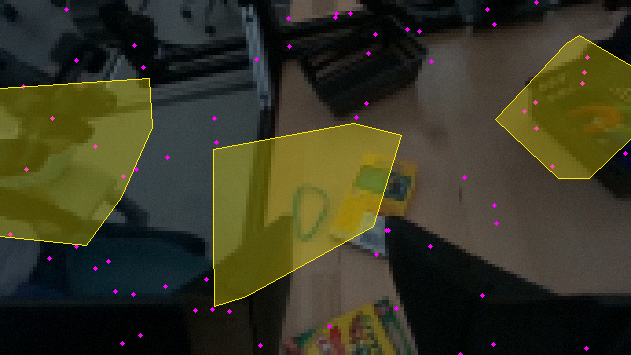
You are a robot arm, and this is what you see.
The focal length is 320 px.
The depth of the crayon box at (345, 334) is 31 cm.
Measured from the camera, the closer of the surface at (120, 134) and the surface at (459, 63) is the surface at (459, 63).
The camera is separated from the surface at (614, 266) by 29 cm.
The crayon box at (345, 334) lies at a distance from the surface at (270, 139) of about 28 cm.
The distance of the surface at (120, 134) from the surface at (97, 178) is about 146 cm.
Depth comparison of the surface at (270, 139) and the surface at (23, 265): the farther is the surface at (23, 265).
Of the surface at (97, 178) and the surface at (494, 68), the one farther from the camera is the surface at (97, 178).
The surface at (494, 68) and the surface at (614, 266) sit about 27 cm from each other.
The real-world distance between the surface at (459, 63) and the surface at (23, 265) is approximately 84 cm.
